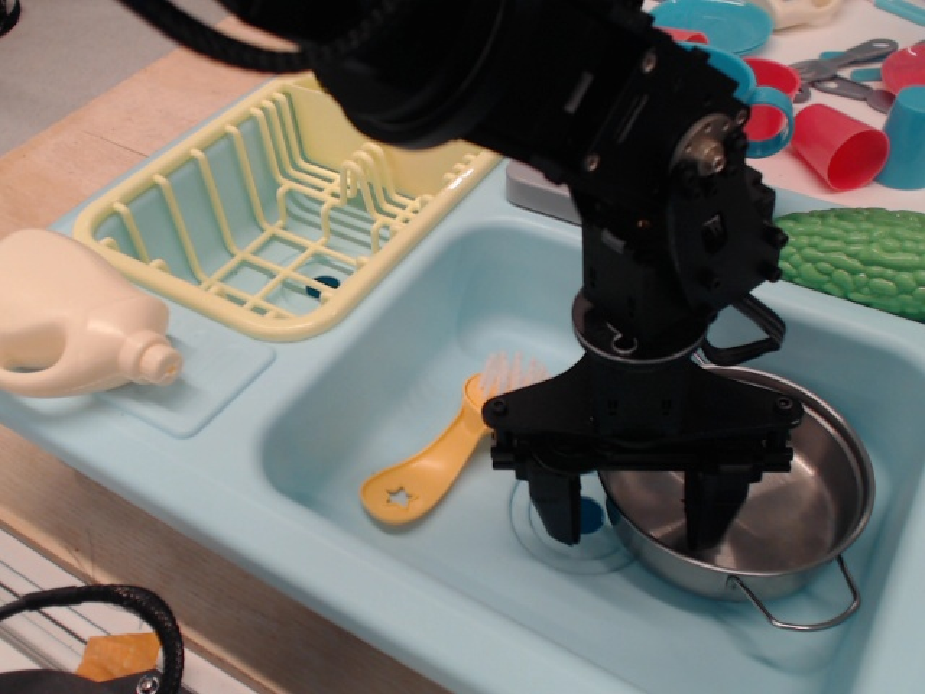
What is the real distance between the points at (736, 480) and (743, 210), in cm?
10.7
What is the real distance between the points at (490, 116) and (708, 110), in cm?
5.7
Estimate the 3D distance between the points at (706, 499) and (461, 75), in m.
0.199
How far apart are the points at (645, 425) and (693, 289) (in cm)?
6.6
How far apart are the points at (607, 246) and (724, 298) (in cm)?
3.5
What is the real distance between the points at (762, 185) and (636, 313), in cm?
4.8
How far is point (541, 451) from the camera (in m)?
0.299
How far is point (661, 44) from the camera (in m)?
0.176
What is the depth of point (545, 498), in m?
0.306
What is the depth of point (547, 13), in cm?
16.1
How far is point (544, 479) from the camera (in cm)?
29.8
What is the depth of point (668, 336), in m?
0.247
